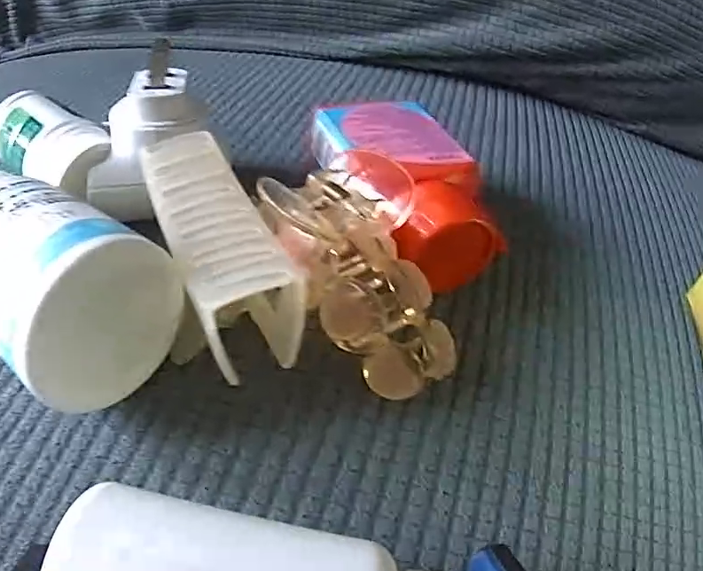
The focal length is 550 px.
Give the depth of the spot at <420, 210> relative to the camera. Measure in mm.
169 millimetres
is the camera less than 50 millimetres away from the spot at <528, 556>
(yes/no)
no
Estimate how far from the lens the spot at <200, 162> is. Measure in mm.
157 millimetres
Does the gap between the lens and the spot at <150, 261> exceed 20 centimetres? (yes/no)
no
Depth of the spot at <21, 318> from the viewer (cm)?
10.8 centimetres
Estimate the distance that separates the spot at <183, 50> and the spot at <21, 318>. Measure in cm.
30.4 centimetres
